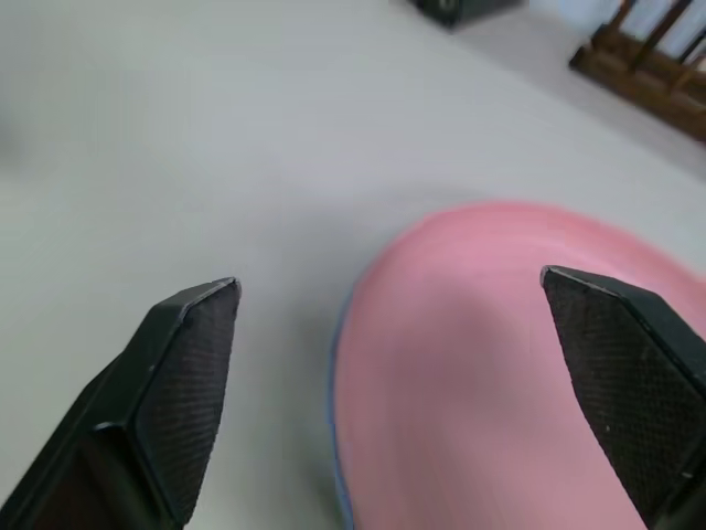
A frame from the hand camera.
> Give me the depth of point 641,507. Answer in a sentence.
From the lens, point 641,507 is about 68 millimeters away.
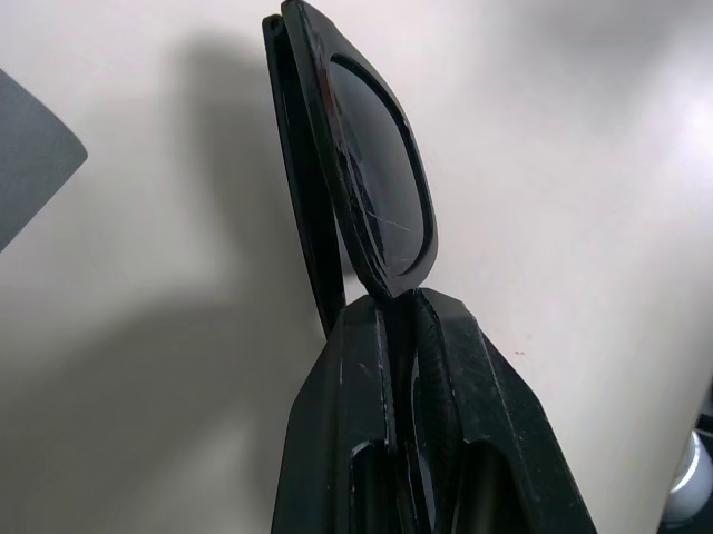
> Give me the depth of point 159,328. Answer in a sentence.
From the lens, point 159,328 is about 99 millimeters away.
